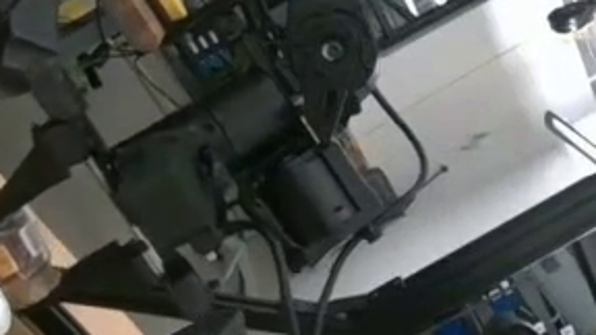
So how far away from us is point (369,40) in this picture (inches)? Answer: I'd say 16.9 inches.
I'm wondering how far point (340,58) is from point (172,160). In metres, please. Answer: Estimated: 0.120 metres.
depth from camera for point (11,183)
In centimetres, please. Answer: Estimated at 41.3 centimetres.
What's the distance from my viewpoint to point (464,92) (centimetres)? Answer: About 478.7 centimetres.
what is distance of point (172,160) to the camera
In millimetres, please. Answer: Point (172,160) sits about 402 millimetres away.
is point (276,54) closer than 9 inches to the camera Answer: no
